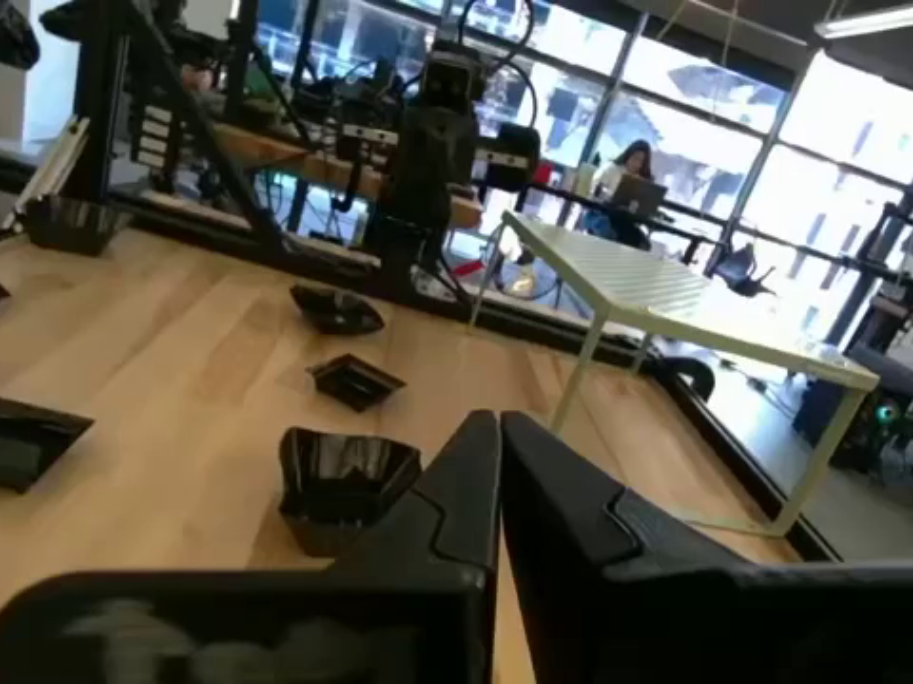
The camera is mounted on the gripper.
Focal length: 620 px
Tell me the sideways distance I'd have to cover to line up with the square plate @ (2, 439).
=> Something like 25.0 centimetres left.
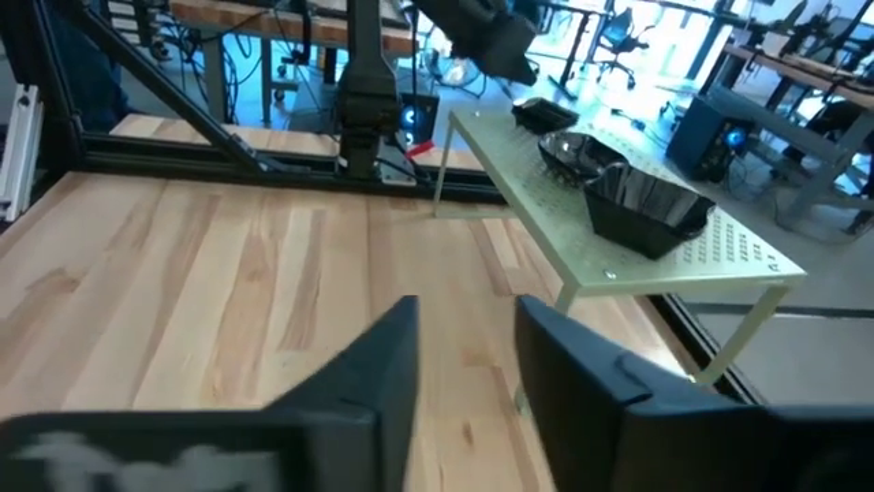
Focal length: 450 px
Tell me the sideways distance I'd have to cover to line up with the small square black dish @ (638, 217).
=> Something like 13.7 centimetres right.
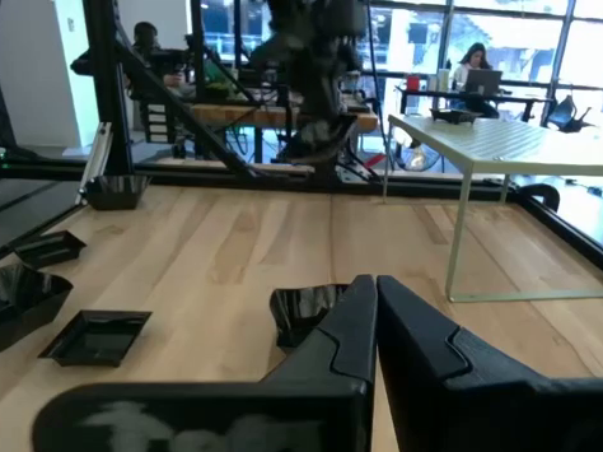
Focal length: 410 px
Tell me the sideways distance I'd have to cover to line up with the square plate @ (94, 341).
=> Something like 21.6 centimetres left.
